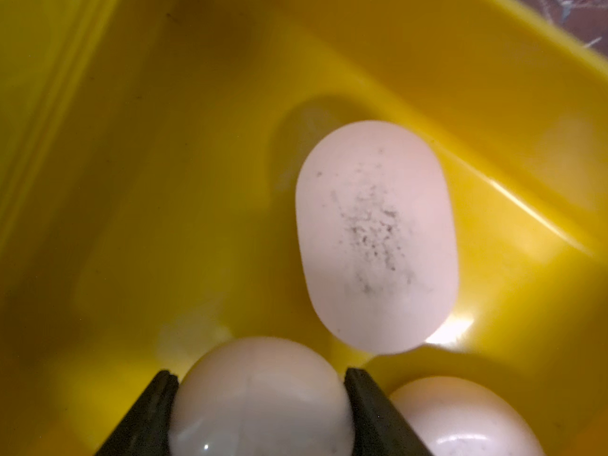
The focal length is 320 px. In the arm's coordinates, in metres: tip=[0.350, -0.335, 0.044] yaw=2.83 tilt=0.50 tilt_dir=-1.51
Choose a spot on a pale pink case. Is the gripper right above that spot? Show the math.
Pale pink case: at (261, 416)
Spot straight below the gripper: (260, 381)
Offset right in the picture: about 0.005 m
Offset up in the picture: about 0.004 m
Picture right, in the arm's axes = (cos(yaw), sin(yaw)) = (cos(2.83), sin(2.83)) = (-0.952, 0.307)
Picture up, in the arm's axes = (-sin(yaw), cos(yaw)) = (-0.307, -0.952)
Move = offset right * picture right + offset up * picture up = 0.005 * (-0.952, 0.307) + 0.004 * (-0.307, -0.952) = (-0.006, -0.002) m
Goal = tip + move = (0.350, -0.335) + (-0.006, -0.002) = (0.344, -0.337) m
Distance to move = sqrt((-0.006)^2 + (-0.002)^2) = 0.006 m
Lined up (within 0.02 m)? 0.006 < 0.02, so yes
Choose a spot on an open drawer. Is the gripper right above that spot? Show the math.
Open drawer: at (444, 67)
Spot straight below the gripper: (260, 381)
Offset right in the picture: about 0.046 m
Offset up in the picture: about 0.079 m
Picture right, in the arm's axes = (cos(yaw), sin(yaw)) = (cos(2.83), sin(2.83)) = (-0.952, 0.307)
Picture up, in the arm's axes = (-sin(yaw), cos(yaw)) = (-0.307, -0.952)
Move = offset right * picture right + offset up * picture up = 0.046 * (-0.952, 0.307) + 0.079 * (-0.307, -0.952) = (-0.068, -0.061) m
Goal = tip + move = (0.350, -0.335) + (-0.068, -0.061) = (0.282, -0.396) m
Distance to move = sqrt((-0.068)^2 + (-0.061)^2) = 0.091 m
Lined up (within 0.02 m)? 0.091 >= 0.02, so no
